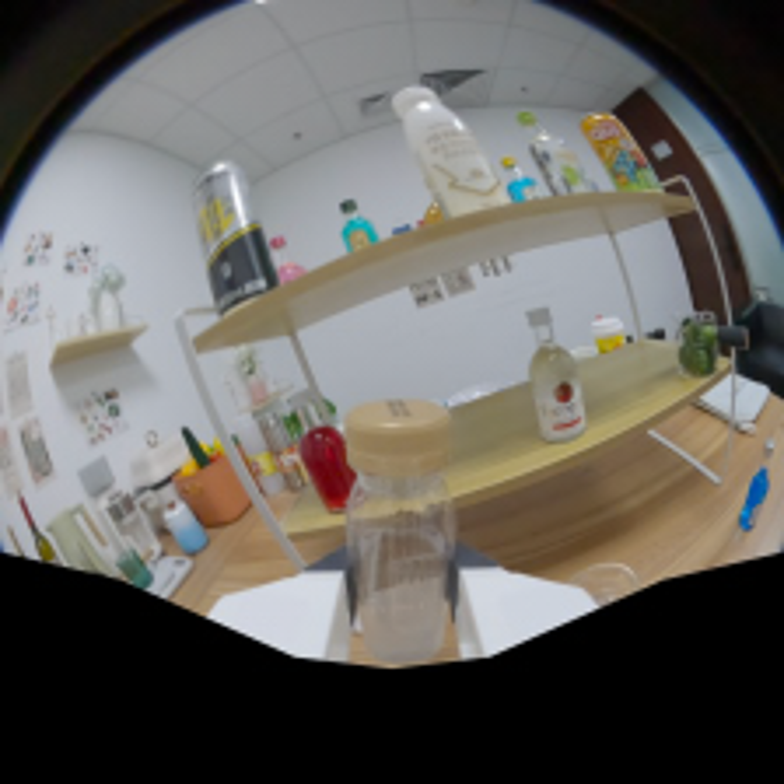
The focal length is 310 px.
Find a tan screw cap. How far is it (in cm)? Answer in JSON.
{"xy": [397, 432], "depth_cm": 8.3}
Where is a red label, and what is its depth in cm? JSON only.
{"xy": [554, 390], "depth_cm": 19.0}
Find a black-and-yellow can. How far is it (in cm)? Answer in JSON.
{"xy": [236, 236], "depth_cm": 18.1}
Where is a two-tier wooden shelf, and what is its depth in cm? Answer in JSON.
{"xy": [526, 439], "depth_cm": 23.1}
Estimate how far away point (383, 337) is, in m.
2.016
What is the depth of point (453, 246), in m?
0.189
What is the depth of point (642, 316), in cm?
176.5
